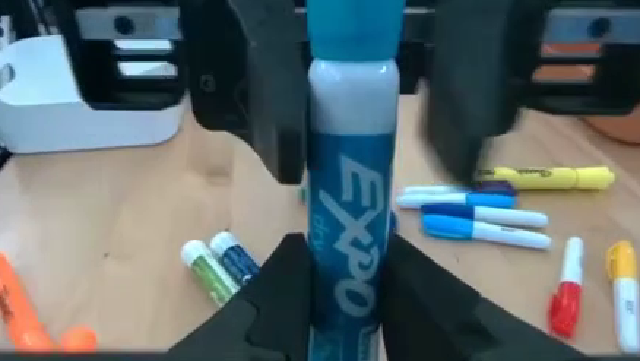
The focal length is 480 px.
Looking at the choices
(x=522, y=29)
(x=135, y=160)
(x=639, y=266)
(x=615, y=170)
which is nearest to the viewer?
(x=522, y=29)

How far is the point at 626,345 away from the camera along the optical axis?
26.9 centimetres

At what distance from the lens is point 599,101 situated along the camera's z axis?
160 millimetres

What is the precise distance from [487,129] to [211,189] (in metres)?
0.355

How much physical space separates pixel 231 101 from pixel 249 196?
0.871ft

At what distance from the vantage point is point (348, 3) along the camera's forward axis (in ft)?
0.247

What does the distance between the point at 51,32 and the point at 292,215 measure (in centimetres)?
40.7

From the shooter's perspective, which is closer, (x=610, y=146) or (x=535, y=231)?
(x=535, y=231)

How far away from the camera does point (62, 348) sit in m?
0.271

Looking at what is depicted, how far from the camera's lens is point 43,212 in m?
0.391

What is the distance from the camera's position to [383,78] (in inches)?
3.15

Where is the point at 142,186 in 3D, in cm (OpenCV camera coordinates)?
(-16.2, 0.5, 42.2)

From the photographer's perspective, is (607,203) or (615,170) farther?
(615,170)

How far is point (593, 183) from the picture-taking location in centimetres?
39.0

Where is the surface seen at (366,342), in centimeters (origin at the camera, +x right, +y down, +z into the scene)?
(0.9, 3.2, 9.5)

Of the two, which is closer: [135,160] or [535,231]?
[535,231]

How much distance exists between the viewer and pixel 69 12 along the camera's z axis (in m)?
0.138

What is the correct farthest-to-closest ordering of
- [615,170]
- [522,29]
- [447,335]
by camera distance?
[615,170]
[522,29]
[447,335]

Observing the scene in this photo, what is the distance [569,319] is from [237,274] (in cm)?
20.1

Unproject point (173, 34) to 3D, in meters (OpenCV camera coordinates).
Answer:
(-0.046, -0.046, 0.146)

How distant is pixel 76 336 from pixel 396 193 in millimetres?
259

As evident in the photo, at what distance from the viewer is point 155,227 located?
372mm

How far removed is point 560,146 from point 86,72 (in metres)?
0.425
